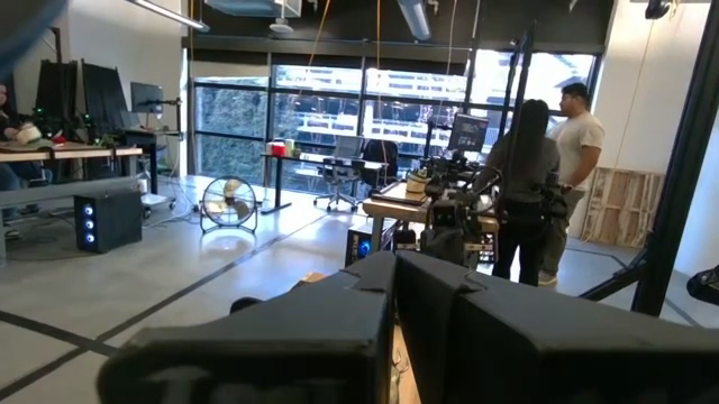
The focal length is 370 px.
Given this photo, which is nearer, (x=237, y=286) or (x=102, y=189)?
(x=237, y=286)

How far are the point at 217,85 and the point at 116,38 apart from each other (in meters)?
1.323

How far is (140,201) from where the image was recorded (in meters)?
3.296

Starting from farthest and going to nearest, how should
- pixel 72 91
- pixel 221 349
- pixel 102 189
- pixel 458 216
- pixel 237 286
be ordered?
pixel 72 91 → pixel 102 189 → pixel 237 286 → pixel 458 216 → pixel 221 349

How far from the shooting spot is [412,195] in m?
2.375

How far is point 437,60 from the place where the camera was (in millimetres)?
4674

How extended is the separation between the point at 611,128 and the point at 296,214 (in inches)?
155.16

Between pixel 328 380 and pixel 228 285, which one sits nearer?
pixel 328 380

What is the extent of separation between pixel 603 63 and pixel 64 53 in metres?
6.171

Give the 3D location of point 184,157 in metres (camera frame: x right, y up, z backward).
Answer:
(-2.608, 0.705, -5.340)

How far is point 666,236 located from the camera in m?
0.647

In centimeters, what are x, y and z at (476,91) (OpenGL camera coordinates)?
(145.0, 143.7, -457.1)

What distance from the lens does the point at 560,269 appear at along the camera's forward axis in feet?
11.684

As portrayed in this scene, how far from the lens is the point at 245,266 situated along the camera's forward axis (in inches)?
121.31

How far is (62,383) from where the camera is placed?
162.8cm

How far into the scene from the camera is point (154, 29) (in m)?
4.984

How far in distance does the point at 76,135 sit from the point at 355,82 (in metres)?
3.233
